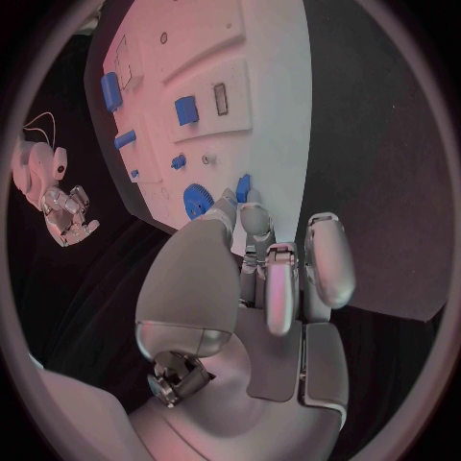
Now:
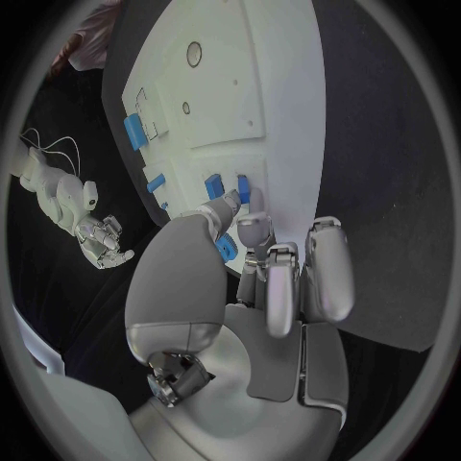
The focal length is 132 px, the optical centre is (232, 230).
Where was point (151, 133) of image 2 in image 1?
[125, 81]
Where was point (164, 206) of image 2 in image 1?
[134, 175]
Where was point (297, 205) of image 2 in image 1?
[289, 109]
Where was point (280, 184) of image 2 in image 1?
[266, 87]
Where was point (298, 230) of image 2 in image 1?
[293, 149]
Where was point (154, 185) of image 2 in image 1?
[122, 141]
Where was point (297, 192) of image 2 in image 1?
[287, 92]
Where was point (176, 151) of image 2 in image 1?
[149, 96]
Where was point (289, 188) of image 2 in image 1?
[277, 89]
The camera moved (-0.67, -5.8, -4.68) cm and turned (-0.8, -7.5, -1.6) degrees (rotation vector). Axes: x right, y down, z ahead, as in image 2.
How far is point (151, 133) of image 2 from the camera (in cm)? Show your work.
In image 1: (125, 81)
Lens distortion: too large to triangulate
Depth ≈ 16.8 cm
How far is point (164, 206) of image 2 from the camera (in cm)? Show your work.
In image 1: (134, 175)
Lens distortion: too large to triangulate
Depth ≈ 30.3 cm
